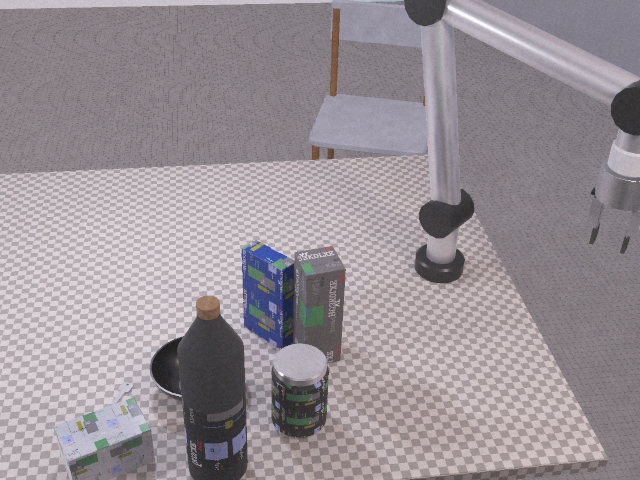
- Checking: how far is the bottle @ <213, 395> from my camera right now? Report lengths in metres. Roughly is fine.
- 1.1 m
- Give me the depth of point <586, 311>. Report lengths in metres. Roughly is fine.
- 3.0 m
- How far from the box @ <268, 293> is the bottle @ <213, 395>? Report lengths in metres. Roughly is fine.
- 0.3 m
- The box @ <268, 293> or point <463, 187>: which one is farther away from the camera?
- point <463, 187>
- Distance between the jar @ <299, 390> and point <586, 311> please
Report lengths in metres. Roughly is fine.
- 2.0 m
- What's the distance from my viewpoint to the jar @ <299, 390>? Report lengths in metres. Roughly is fine.
- 1.2 m
